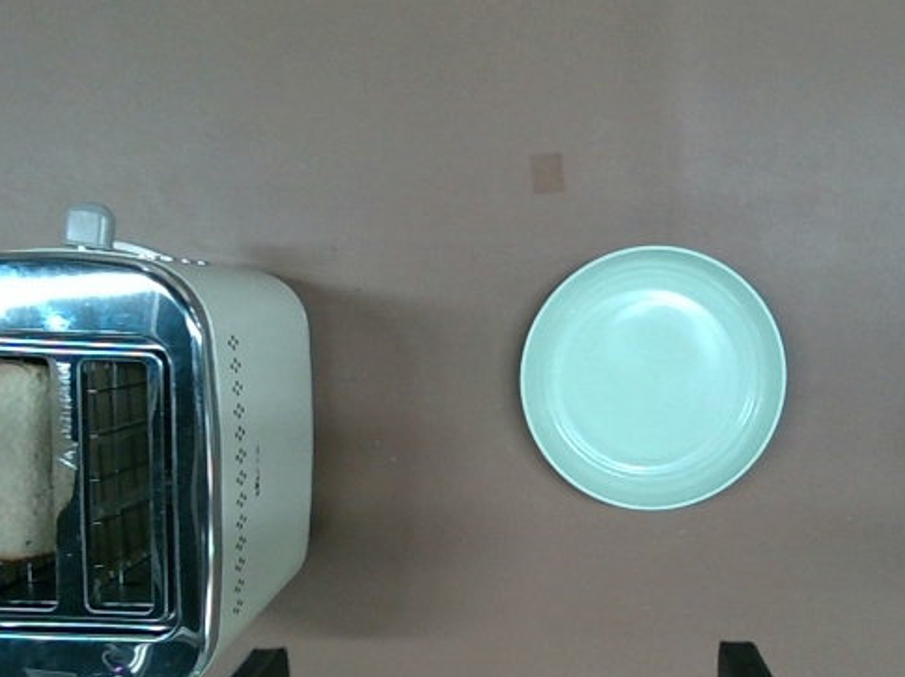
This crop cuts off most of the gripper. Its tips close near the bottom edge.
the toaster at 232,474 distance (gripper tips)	29.9 centimetres
